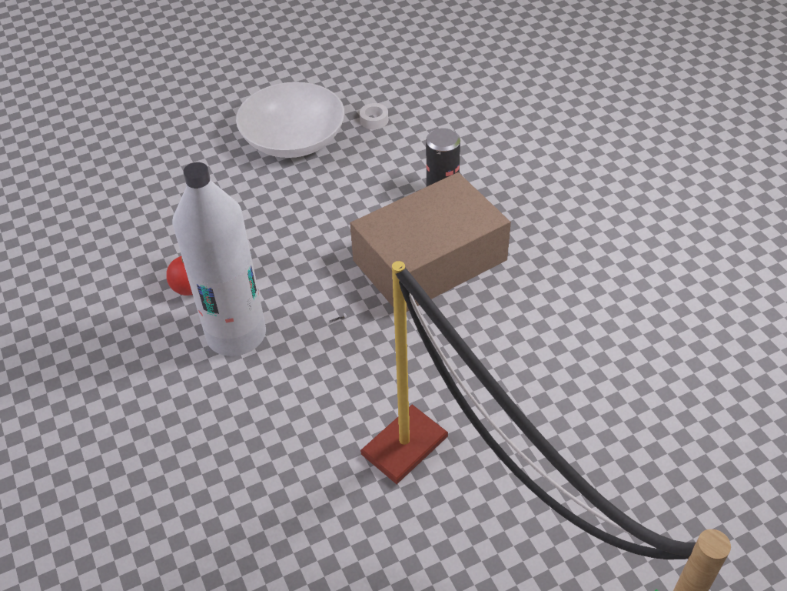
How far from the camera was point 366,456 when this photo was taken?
3.938 ft

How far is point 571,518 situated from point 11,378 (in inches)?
31.64

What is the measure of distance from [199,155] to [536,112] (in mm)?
604

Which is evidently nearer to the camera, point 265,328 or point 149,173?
point 265,328

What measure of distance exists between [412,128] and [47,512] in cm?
88.0

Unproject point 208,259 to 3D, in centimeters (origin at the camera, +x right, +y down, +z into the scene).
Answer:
(-23.4, -4.5, 117.3)

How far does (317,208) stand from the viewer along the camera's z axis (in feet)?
4.983

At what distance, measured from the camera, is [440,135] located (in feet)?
4.674

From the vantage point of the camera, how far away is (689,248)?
1.437m

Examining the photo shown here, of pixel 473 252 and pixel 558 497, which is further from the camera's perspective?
pixel 473 252

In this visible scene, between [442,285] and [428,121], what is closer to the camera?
[442,285]

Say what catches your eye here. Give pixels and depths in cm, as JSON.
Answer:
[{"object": "box", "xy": [432, 238], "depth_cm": 135.0}, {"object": "bowl", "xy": [290, 118], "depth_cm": 166.6}]

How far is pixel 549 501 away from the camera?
1.010 meters

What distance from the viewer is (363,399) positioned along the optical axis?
126.8cm

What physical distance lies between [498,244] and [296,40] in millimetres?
712

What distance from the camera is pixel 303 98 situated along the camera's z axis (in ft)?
5.468

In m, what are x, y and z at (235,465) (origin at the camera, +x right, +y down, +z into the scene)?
(-0.205, 0.220, 1.206)

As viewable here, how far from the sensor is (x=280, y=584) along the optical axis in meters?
1.098
